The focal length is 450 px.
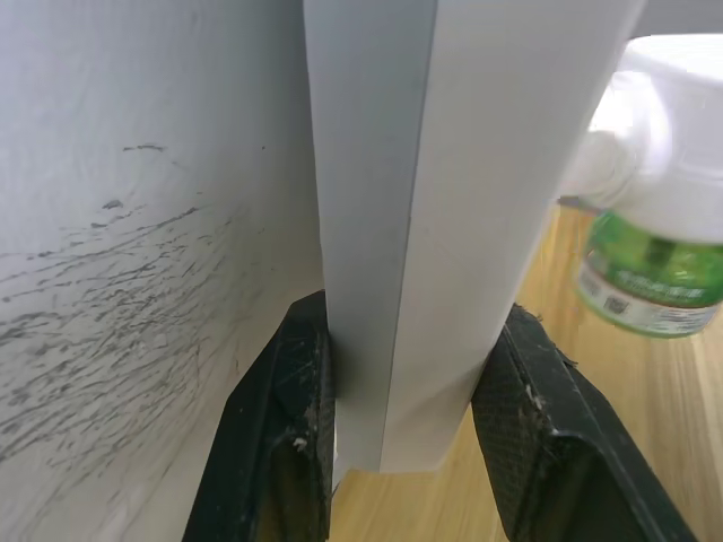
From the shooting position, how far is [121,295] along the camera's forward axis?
0.074 meters

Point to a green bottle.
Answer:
(652, 271)

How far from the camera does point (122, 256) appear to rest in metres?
0.072

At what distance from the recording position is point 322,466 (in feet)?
0.207

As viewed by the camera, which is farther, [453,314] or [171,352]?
[171,352]

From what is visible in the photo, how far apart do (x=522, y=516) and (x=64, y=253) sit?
7.7 cm

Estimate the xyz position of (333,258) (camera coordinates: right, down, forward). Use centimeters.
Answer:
(-0.4, -0.2, 6.3)

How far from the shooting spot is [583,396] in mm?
63

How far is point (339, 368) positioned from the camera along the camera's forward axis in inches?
3.04

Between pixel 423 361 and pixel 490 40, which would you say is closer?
pixel 490 40

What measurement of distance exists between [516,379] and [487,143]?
0.034m

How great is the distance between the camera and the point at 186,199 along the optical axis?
3.05 inches

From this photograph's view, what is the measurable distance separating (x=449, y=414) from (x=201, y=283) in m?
0.054

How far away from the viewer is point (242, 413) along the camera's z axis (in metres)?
0.063

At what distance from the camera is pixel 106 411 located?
3.15 inches

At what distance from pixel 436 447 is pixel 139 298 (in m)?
0.067

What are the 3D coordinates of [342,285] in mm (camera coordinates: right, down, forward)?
(-3, 2, 65)
